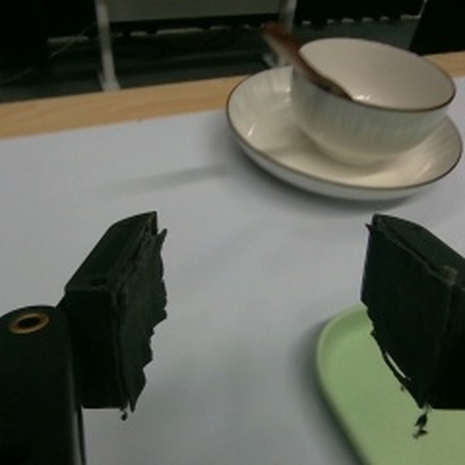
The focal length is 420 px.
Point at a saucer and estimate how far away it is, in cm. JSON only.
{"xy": [272, 140], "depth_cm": 33.9}
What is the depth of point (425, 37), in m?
1.526
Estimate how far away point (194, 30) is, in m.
2.104
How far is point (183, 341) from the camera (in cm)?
21.7
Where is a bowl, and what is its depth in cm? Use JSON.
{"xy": [363, 130], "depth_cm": 27.1}
